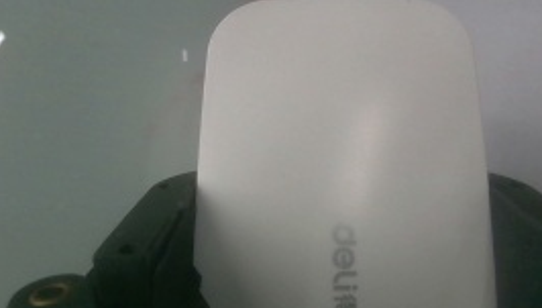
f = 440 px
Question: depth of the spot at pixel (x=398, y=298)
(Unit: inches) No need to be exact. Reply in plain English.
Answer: Seen from the camera, the spot at pixel (x=398, y=298) lies at a depth of 3 in.

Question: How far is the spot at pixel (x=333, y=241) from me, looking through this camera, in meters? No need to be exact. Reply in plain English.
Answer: From the lens, the spot at pixel (x=333, y=241) is about 0.08 m away.

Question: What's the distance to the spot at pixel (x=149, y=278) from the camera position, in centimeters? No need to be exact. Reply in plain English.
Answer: The depth of the spot at pixel (x=149, y=278) is 6 cm.

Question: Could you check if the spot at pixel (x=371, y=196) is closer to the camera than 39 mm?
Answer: No.

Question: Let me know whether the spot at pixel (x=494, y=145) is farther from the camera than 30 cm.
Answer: No.

